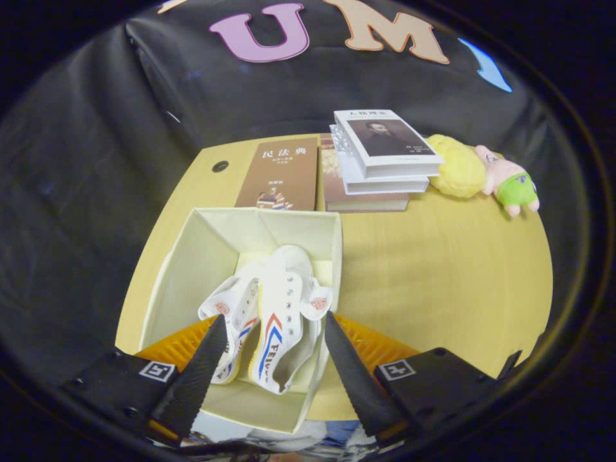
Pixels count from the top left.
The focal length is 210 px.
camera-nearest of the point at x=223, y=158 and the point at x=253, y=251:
the point at x=253, y=251
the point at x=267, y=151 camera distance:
52.4 centimeters
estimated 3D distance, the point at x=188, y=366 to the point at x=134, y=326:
49.5 centimeters
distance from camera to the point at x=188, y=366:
6.5 centimeters
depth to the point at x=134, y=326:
33.0 centimeters
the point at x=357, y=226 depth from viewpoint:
39.7 centimeters
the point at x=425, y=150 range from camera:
34.4 centimeters
